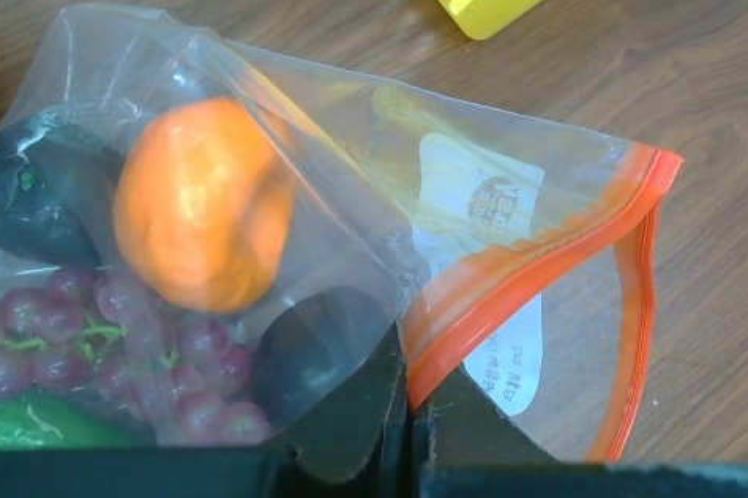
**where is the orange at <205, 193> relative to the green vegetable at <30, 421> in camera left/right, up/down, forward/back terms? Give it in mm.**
60mm right / 82mm up / 8mm forward.

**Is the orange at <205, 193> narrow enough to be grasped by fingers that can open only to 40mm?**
Nope.

